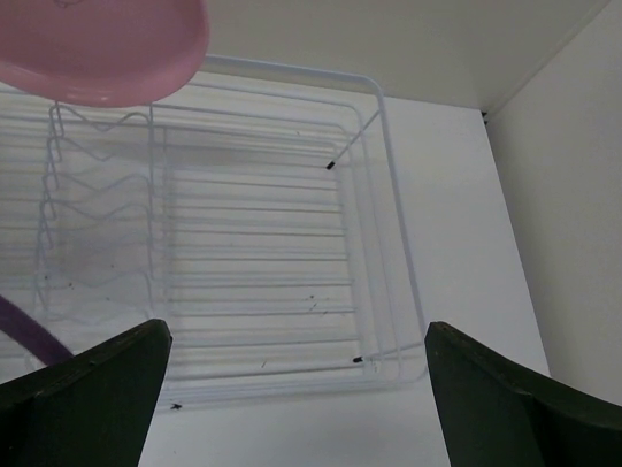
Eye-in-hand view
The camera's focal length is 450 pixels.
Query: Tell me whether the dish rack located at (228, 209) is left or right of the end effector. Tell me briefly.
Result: My answer: left.
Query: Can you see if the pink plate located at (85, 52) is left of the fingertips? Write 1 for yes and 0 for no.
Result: 1
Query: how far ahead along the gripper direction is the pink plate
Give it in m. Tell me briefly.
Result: 0.244m forward.
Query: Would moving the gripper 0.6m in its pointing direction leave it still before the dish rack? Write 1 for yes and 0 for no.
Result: 0
